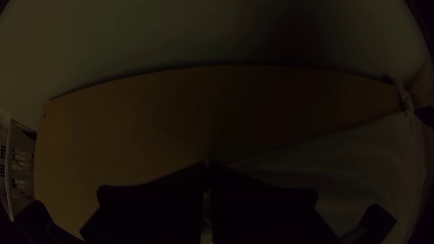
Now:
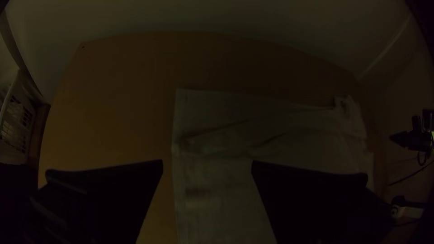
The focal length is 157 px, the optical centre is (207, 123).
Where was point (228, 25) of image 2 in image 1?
[320, 36]
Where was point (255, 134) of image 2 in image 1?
out of view
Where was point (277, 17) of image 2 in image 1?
[390, 29]
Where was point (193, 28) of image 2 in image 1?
[243, 44]
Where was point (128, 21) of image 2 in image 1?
[83, 55]
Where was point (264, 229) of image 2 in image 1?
out of view
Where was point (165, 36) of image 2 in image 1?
[172, 78]
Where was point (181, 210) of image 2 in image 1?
out of view
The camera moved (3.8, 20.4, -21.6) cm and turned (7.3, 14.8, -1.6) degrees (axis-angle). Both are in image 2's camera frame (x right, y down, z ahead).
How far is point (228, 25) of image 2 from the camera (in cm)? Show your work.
Match in image 1: (320, 36)
Lens distortion: too large to triangulate
Depth ≈ 38.7 cm
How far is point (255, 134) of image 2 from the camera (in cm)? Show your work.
Match in image 1: out of view, so can't triangulate
Depth ≈ 26.6 cm
